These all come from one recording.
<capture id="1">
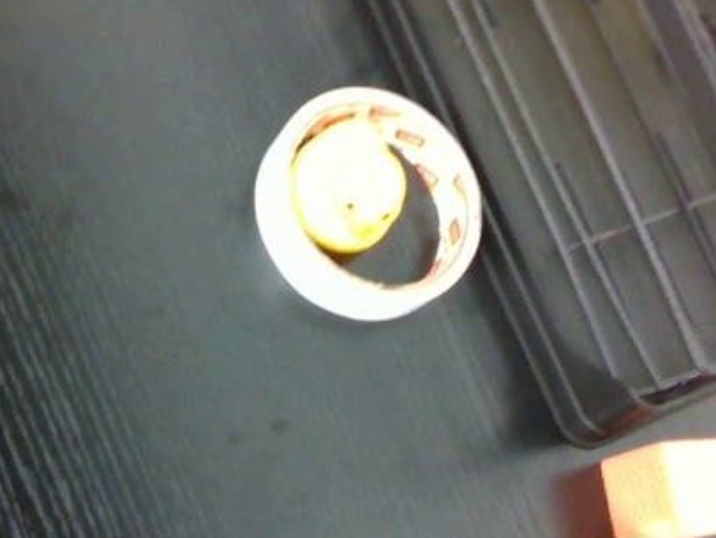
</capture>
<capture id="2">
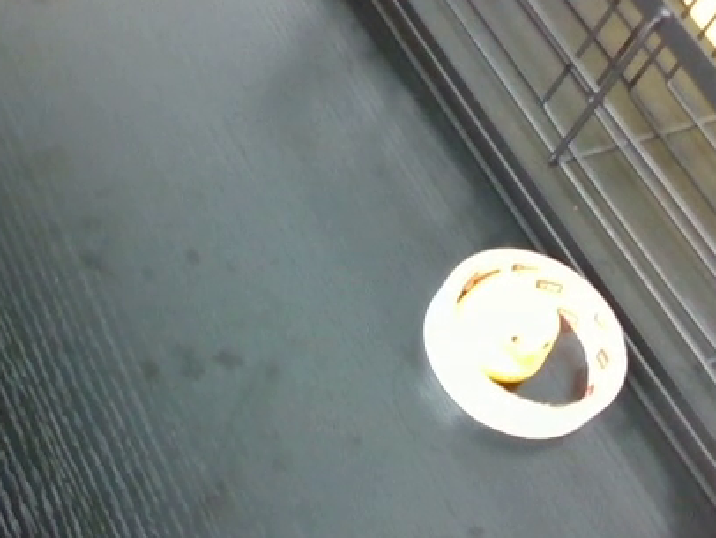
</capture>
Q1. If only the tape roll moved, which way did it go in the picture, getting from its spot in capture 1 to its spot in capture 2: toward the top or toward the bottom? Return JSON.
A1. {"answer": "toward the bottom"}

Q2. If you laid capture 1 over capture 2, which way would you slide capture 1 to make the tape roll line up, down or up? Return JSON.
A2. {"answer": "down"}

